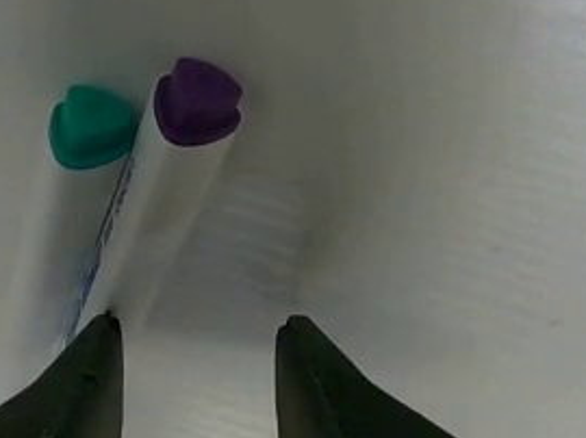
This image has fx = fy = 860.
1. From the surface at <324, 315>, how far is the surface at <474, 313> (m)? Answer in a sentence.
From the surface at <324, 315> to the surface at <474, 313> it is 0.026 m.
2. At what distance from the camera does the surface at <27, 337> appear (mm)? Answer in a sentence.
From the lens, the surface at <27, 337> is about 169 mm away.
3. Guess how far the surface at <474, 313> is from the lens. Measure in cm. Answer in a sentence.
The surface at <474, 313> has a depth from the camera of 14.9 cm.
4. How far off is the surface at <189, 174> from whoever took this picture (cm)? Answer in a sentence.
The camera sees the surface at <189, 174> at a depth of 12.9 cm.
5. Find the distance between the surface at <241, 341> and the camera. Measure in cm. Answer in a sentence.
The distance between the lens and the surface at <241, 341> is 16.3 cm.
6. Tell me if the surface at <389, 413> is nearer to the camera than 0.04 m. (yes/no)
No
